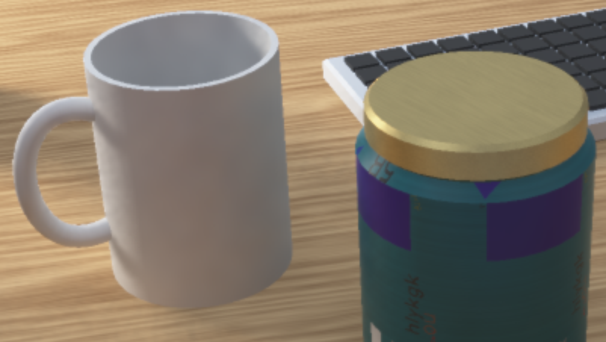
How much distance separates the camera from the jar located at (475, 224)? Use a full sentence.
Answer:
By my estimate, the jar located at (475, 224) is 476mm from the camera.
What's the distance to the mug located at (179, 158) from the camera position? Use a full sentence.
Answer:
The camera sees the mug located at (179, 158) at a depth of 553mm.
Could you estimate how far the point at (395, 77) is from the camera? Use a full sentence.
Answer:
The point at (395, 77) has a depth from the camera of 517mm.
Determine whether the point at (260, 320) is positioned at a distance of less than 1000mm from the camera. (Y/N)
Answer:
Y
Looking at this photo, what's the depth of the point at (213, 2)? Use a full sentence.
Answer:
The camera is separated from the point at (213, 2) by 897mm.
